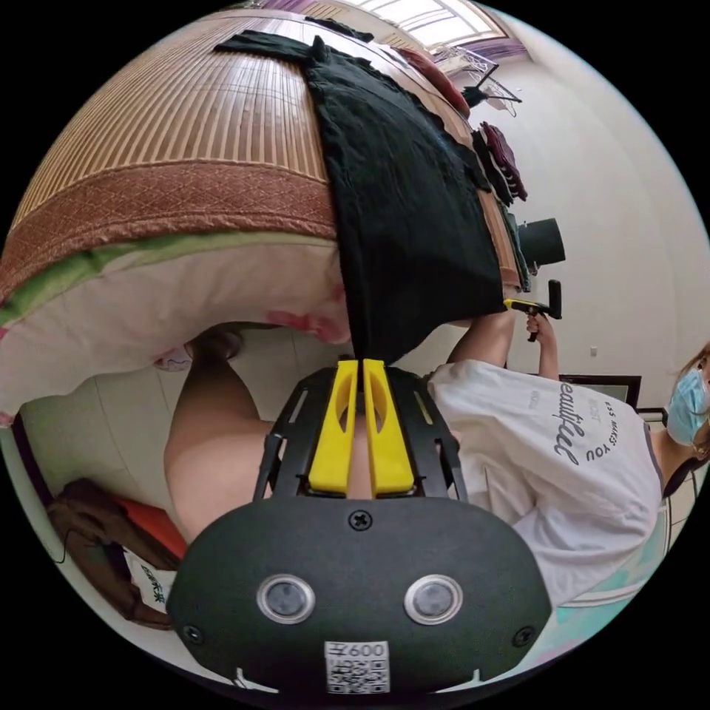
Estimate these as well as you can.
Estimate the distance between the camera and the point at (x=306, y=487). It's roughly 0.062 m from the lens.
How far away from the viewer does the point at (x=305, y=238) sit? Its depth is about 0.165 m.
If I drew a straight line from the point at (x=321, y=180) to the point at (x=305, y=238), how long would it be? That's roughly 0.070 m.
